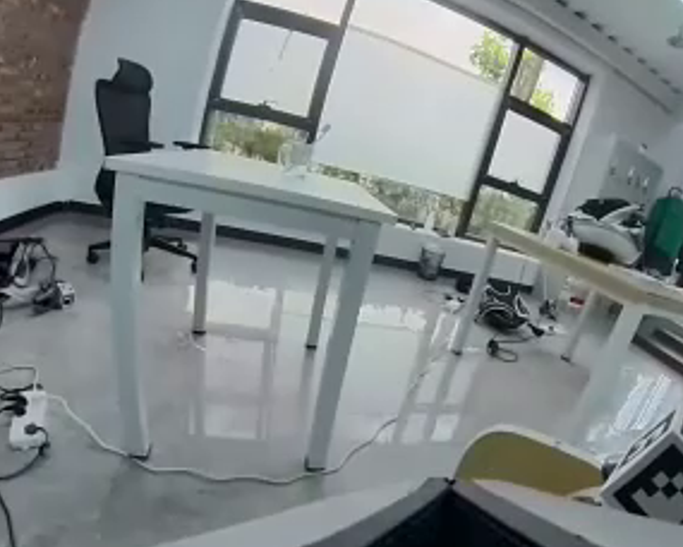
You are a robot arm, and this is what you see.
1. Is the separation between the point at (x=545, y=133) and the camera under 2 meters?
no
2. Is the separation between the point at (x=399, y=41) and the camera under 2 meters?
no
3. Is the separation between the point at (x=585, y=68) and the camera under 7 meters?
yes
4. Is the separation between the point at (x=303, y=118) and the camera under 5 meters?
yes
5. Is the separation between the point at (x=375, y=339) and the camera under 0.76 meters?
no
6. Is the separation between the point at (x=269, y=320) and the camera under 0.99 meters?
no
